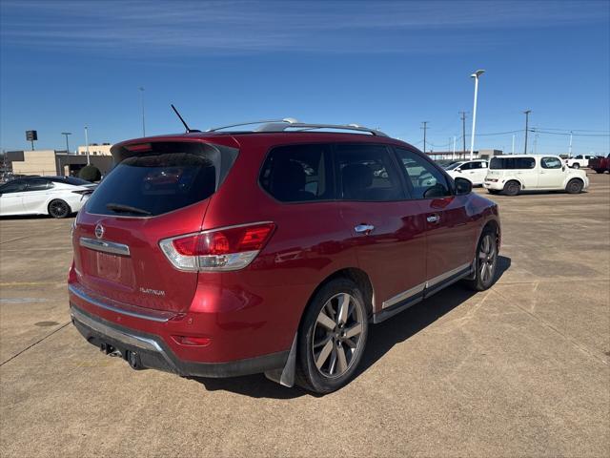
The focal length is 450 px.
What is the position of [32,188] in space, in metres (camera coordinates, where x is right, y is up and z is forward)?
(-8.65, 1.29, 14.36)

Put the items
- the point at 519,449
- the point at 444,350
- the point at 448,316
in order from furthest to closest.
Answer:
1. the point at 448,316
2. the point at 444,350
3. the point at 519,449

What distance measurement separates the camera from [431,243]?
407 centimetres

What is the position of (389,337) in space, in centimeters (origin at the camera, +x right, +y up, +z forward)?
(77, -99, 413)

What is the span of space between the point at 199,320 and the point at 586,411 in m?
2.51

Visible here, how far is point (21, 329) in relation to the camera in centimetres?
452

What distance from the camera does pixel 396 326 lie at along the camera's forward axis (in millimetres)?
4383

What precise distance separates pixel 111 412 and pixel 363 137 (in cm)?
276

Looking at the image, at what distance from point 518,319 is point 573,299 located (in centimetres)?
107

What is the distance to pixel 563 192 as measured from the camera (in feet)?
72.6

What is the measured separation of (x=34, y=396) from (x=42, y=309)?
2.20 meters

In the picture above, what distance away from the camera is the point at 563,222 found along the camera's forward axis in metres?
11.3

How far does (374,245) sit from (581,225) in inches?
380

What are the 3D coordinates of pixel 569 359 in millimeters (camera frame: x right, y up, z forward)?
(2109, -1038, 3602)

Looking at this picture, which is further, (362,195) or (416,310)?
(416,310)

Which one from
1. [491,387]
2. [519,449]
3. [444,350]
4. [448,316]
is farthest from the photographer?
[448,316]

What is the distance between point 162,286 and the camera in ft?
8.47

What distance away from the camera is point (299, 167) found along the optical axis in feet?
10.0

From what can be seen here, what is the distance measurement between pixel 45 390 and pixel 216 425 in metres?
1.42

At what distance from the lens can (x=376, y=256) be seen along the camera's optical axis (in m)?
3.36

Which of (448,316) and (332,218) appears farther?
(448,316)

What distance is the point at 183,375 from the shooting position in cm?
263
